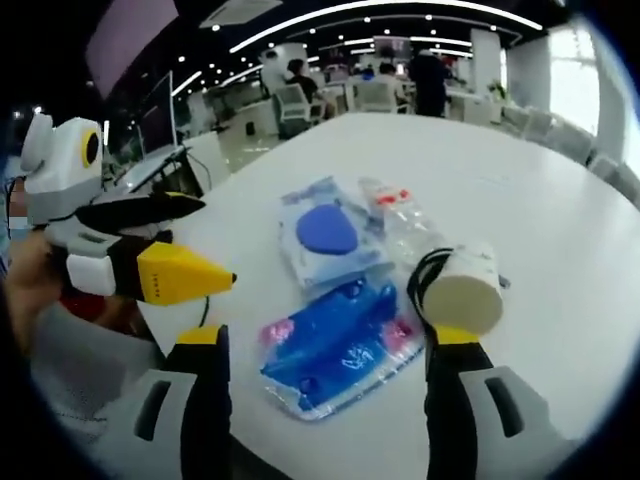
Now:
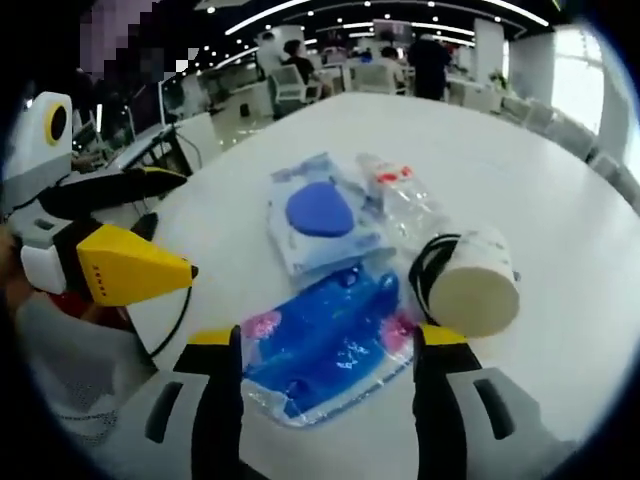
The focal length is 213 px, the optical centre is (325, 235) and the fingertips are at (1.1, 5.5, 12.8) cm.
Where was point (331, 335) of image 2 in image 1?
[338, 339]
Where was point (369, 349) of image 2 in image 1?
[372, 350]
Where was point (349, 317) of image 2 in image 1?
[354, 322]
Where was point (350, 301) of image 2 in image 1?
[355, 309]
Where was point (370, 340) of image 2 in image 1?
[373, 342]
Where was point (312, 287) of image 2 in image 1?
[321, 298]
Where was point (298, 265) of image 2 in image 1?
[308, 280]
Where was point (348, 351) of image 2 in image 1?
[353, 352]
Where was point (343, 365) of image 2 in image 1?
[349, 364]
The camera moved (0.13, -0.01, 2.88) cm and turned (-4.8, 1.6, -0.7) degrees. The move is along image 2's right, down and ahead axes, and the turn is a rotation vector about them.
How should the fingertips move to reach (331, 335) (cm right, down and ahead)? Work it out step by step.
In image 1: (338, 339)
Lens distortion: too large to triangulate
Estimated depth ≈ 14.9 cm
Right of the camera ≈ 0.5 cm
Down from the camera ≈ 7.6 cm
From the fingertips = (right, down, depth) − fingertips = (0.5, 7.6, 14.9) − (1.1, 5.5, 12.8) = (-0.6, 2.1, 2.1) cm
Between the fingers? no
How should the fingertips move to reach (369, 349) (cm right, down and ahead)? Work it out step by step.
In image 1: (372, 350)
Lens distortion: too large to triangulate
Estimated depth ≈ 14.4 cm
Right of the camera ≈ 3.4 cm
Down from the camera ≈ 8.8 cm
From the fingertips = (right, down, depth) − fingertips = (3.4, 8.8, 14.4) − (1.1, 5.5, 12.8) = (2.3, 3.3, 1.6) cm
Between the fingers? no
